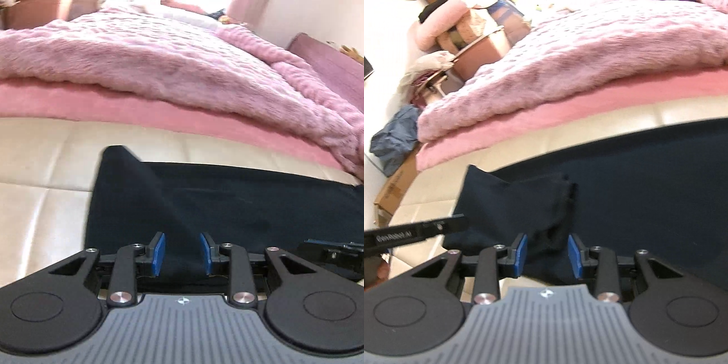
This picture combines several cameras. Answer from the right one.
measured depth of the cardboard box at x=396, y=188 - 43.9 inches
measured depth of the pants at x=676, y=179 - 7.6 inches
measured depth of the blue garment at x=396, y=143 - 43.4 inches
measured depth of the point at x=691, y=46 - 10.2 inches
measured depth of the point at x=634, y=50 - 12.5 inches
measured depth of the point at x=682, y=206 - 6.8 inches
